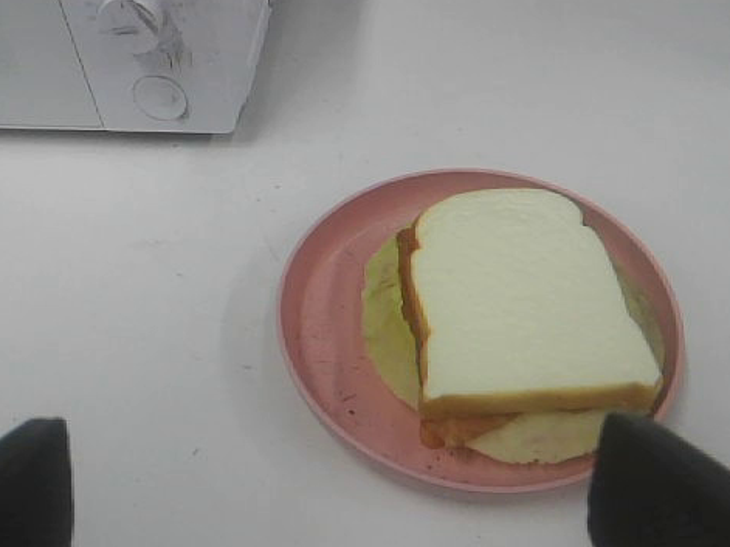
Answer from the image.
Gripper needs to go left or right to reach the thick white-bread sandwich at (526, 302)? Should be right.
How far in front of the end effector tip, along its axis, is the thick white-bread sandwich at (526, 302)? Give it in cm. Close to 24.7 cm.
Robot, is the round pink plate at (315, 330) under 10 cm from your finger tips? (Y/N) N.
